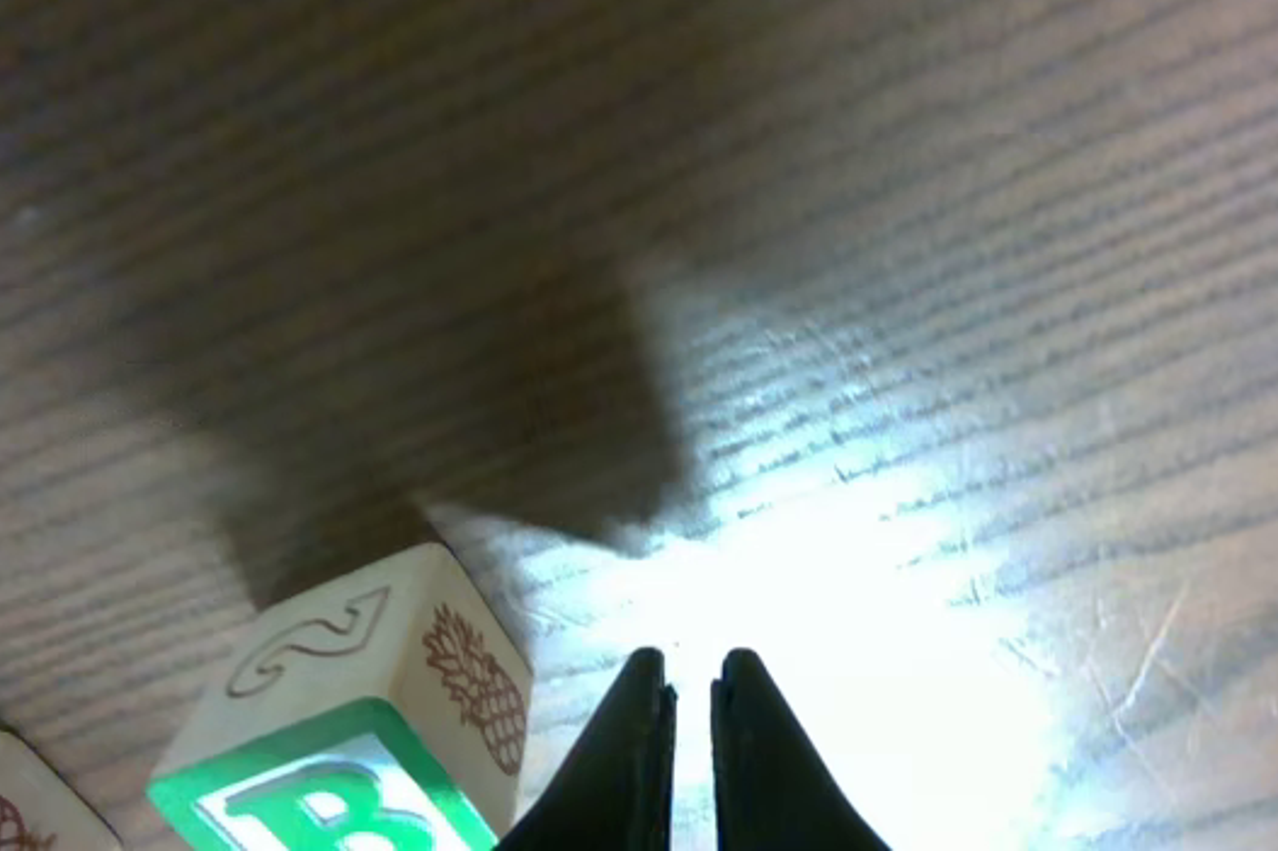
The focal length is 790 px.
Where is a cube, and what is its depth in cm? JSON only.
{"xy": [352, 733], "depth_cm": 8.7}
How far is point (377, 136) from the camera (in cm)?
8.8
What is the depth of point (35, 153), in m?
0.09
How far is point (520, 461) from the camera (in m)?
0.10
